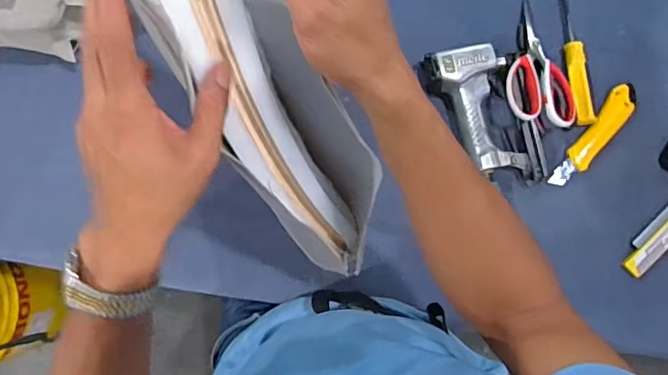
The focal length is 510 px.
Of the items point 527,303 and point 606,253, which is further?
point 606,253

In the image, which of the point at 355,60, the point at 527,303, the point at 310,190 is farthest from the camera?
the point at 310,190

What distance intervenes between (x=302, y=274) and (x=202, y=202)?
0.542 feet

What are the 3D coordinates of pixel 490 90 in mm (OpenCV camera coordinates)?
(212, -131, 684)

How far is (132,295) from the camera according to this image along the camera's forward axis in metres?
0.327

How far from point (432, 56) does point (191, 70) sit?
417 millimetres

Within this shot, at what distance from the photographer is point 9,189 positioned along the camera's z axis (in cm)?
72.8

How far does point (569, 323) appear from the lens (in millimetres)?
366

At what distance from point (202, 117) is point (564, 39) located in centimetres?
58.0

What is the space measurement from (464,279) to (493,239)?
4.2cm

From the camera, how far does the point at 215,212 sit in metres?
0.697

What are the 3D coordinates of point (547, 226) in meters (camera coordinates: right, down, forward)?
(0.288, 0.052, 0.687)

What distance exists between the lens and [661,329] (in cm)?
66.9

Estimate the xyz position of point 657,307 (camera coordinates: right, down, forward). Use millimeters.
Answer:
(423, 157, 667)

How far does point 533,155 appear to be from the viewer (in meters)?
0.678

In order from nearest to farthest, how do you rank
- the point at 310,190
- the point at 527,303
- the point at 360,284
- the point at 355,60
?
the point at 355,60 < the point at 527,303 < the point at 310,190 < the point at 360,284

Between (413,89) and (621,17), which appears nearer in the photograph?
(413,89)

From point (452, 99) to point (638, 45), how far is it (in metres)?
0.270

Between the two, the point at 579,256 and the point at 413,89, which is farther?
the point at 579,256

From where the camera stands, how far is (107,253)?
31.8cm

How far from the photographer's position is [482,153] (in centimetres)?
66.8

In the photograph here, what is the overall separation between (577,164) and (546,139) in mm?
55

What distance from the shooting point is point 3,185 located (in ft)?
2.385
